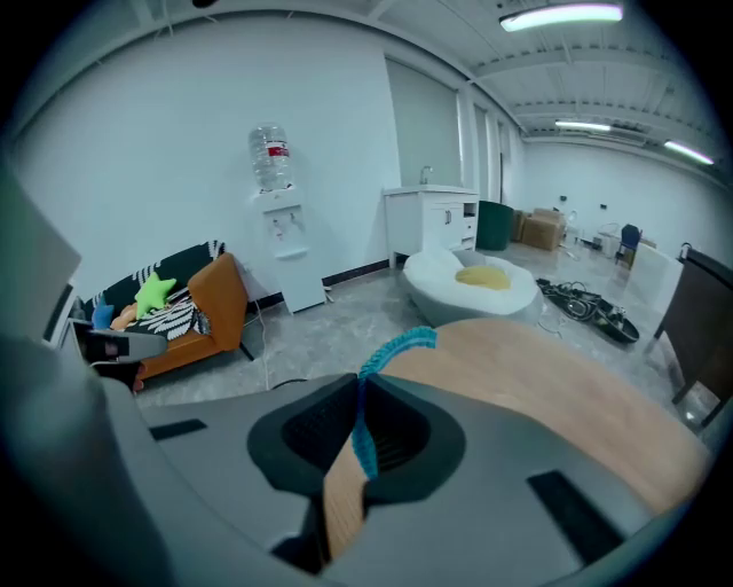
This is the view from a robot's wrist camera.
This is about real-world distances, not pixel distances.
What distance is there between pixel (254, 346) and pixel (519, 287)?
About 159.6cm.

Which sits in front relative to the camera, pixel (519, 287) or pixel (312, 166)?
Pixel (519, 287).

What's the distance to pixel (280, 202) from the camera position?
About 90.6cm.

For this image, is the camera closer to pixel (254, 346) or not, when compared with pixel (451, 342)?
No.

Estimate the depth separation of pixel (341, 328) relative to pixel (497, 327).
About 74.9cm.

